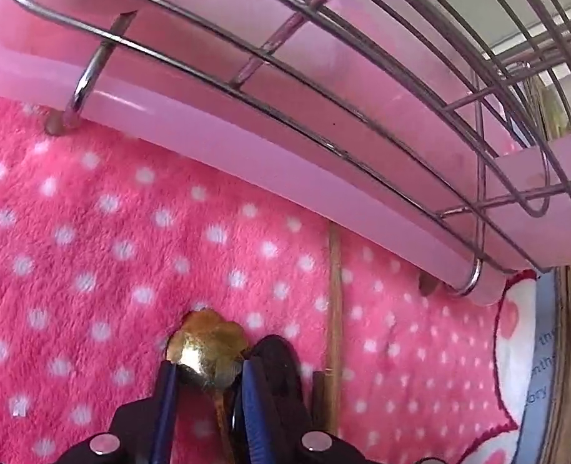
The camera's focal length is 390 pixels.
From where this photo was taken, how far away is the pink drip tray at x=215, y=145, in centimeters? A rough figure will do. 11 cm
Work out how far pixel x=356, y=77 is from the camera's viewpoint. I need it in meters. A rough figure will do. 0.18 m
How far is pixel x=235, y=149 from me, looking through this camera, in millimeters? 112 mm
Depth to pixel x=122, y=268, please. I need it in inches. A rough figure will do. 5 in
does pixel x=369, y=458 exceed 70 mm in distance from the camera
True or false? true
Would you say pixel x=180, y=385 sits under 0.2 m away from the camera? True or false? true
